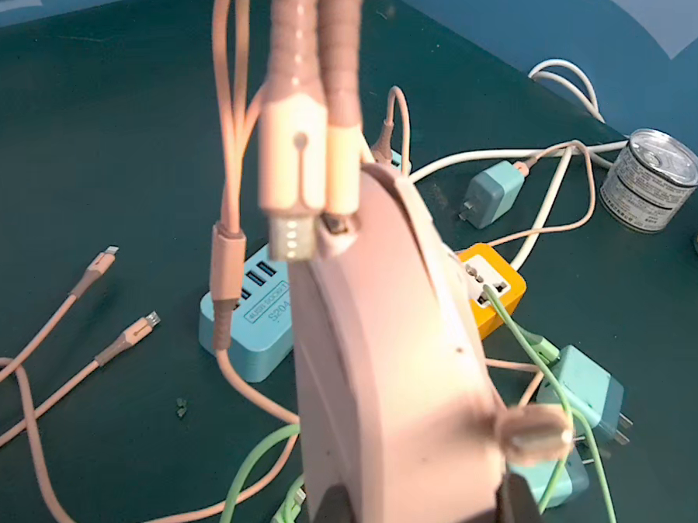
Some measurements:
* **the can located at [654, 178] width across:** 9cm.
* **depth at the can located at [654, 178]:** 46cm.
